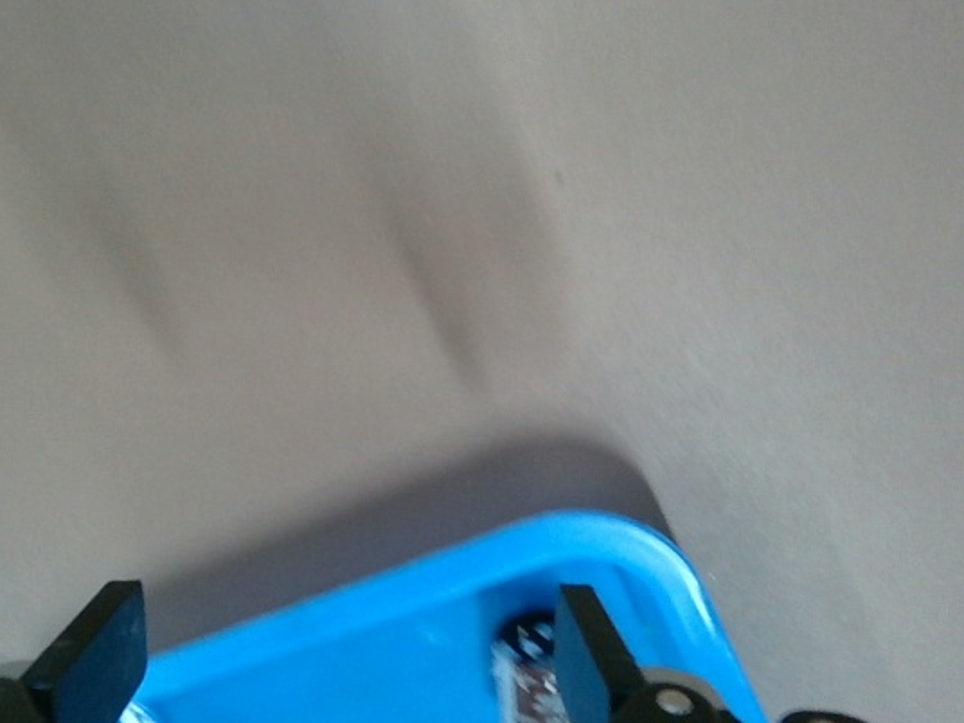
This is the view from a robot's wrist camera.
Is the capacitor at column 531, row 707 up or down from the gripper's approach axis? down
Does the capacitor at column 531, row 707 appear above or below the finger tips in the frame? below
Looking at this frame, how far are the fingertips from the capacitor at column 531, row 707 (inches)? ~3.6 inches
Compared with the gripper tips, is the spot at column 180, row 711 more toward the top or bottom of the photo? bottom
